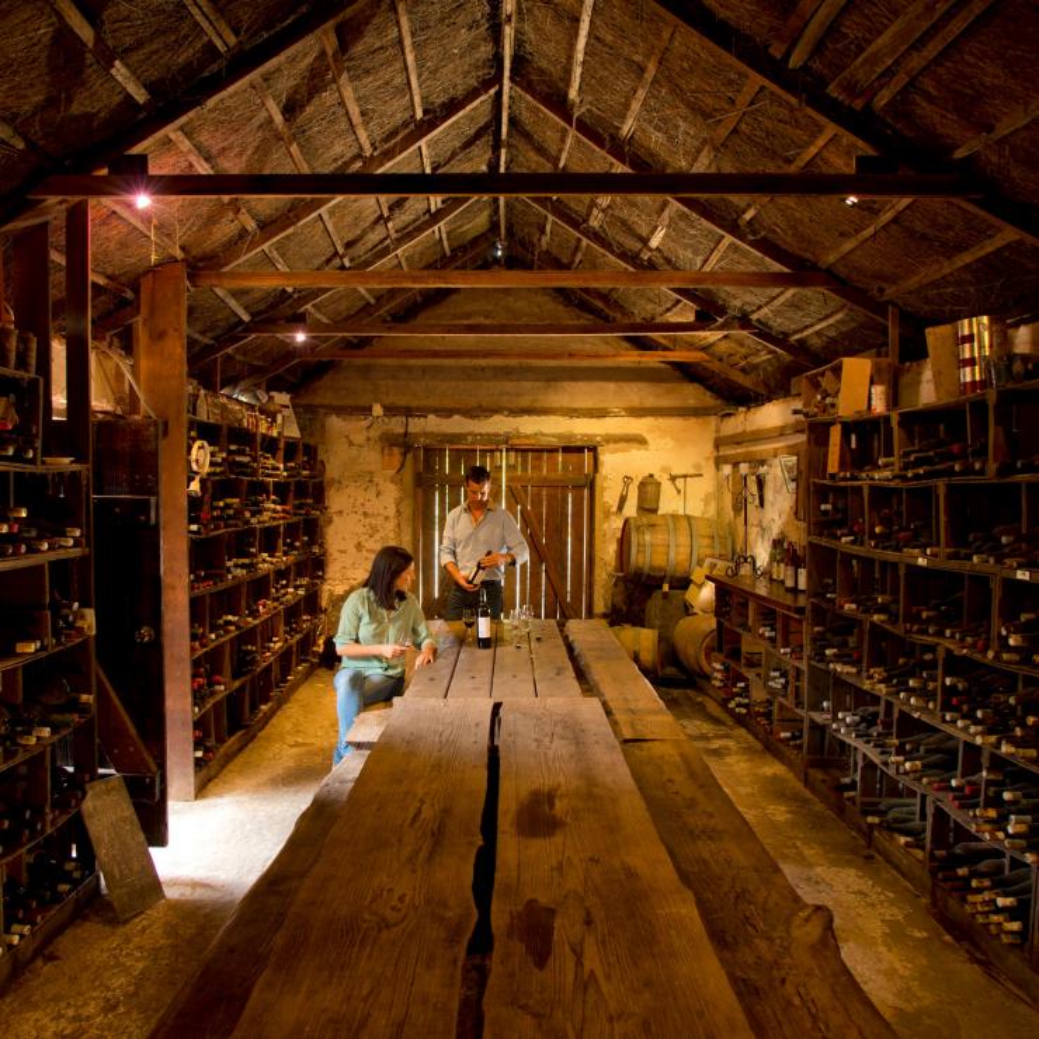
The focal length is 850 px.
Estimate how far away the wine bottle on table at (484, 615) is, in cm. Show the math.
Edge pixels: (482, 584), (484, 648)
Actual span ≈ 36.6 cm
Span in pixels = √((484 − 482)² + (648 − 584)²) = 64 px
Depth = focal length × actual span ÷ span in pixels = 850 × 36.6 ÷ 64 = 486.1 cm
